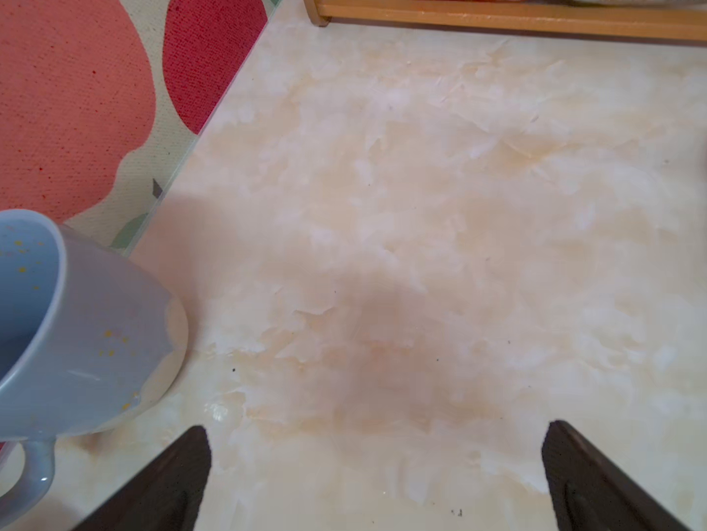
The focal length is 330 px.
* **the blue-grey mug seen at (6, 320) z-depth:** 19.0 cm
* **the spot at pixel (75, 428)-the spot at pixel (241, 383) closer to camera:** the spot at pixel (75, 428)
* **range the blue-grey mug seen at (6, 320) to the spot at pixel (183, 100):** 23.4 cm
* **nearer item, the spot at pixel (183, 100) vs the spot at pixel (429, 365):** the spot at pixel (429, 365)
* **the spot at pixel (656, 153) depth estimate:** 20.7 cm
* **measured distance the spot at pixel (75, 428) to the spot at pixel (656, 153):** 36.5 cm
* **distance from camera to the spot at pixel (198, 407):** 20.7 cm
* **the spot at pixel (151, 328)–the spot at pixel (198, 407) distance:** 5.7 cm
